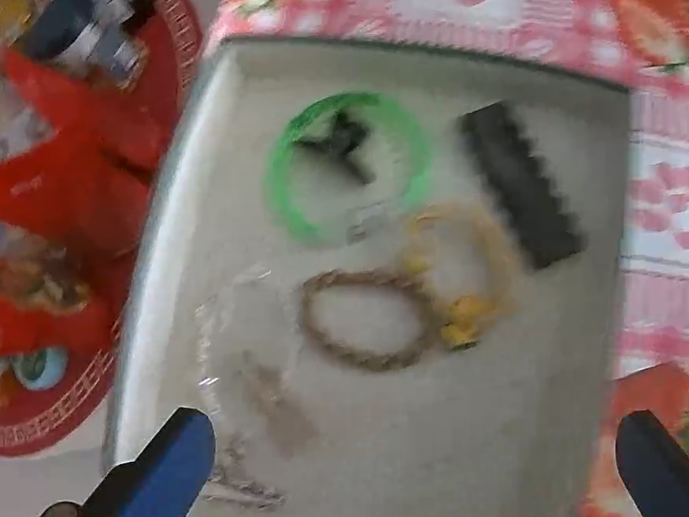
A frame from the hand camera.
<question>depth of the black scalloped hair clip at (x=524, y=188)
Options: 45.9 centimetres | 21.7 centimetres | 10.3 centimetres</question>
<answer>21.7 centimetres</answer>
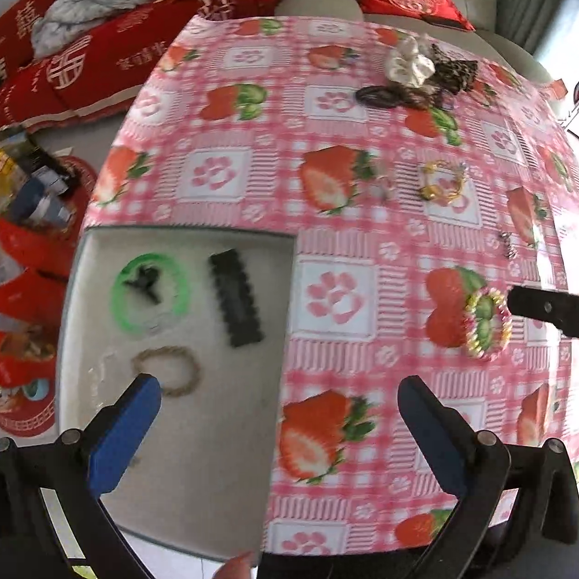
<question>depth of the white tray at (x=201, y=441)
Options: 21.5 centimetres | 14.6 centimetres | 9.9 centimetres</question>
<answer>21.5 centimetres</answer>
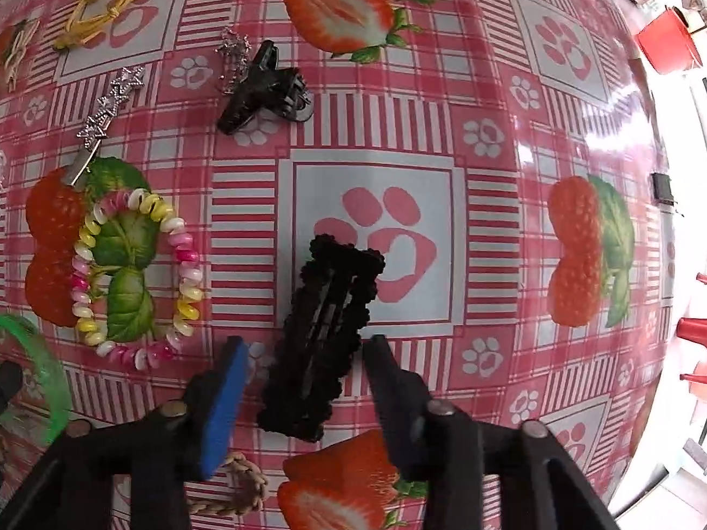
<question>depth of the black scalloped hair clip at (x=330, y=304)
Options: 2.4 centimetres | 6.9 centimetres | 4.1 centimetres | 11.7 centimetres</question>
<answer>11.7 centimetres</answer>
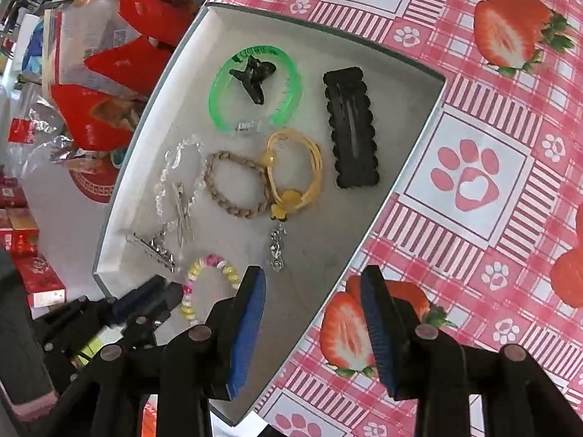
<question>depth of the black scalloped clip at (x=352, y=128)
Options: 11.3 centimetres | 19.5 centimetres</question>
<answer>19.5 centimetres</answer>
